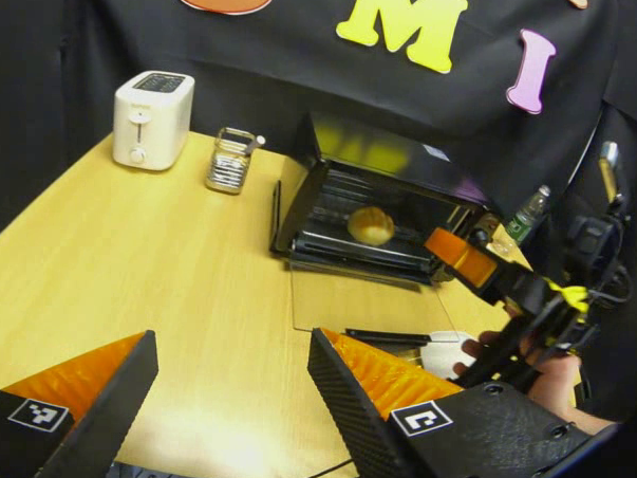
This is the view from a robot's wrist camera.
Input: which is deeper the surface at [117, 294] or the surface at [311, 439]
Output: surface at [117, 294]
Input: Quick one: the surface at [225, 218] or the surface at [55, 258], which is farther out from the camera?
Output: surface at [225, 218]
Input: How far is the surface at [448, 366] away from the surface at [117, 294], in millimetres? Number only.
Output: 448
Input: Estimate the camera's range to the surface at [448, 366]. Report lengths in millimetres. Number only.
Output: 424
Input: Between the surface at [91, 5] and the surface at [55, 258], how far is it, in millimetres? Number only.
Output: 710
